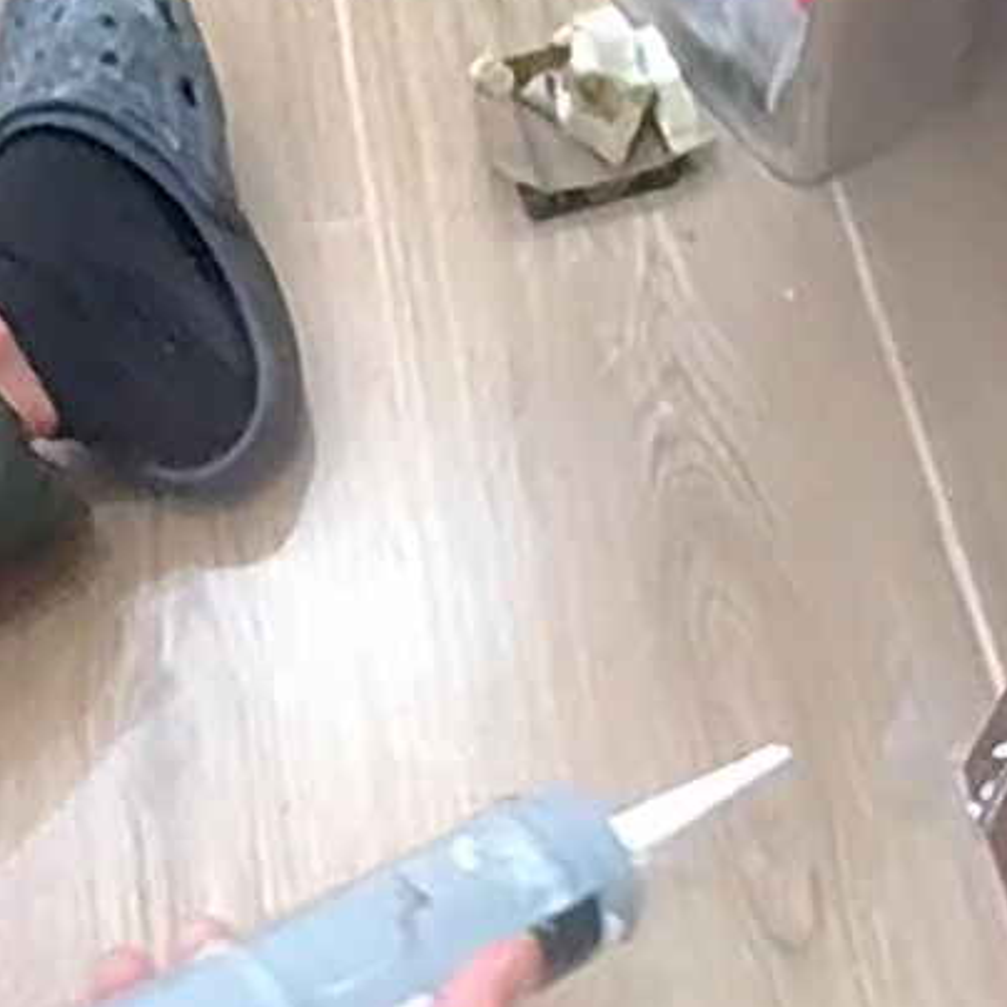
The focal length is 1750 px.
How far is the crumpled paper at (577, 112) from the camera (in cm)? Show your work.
Endpoints: (489, 166), (684, 80)
Real size ≈ 9.3 cm
Apparent size = √((684 − 489)² + (166 − 80)²) = 213 px
Distance from the camera = focal length × real size / apparent size = 1750 × 9.3 / 213 = 76.4 cm
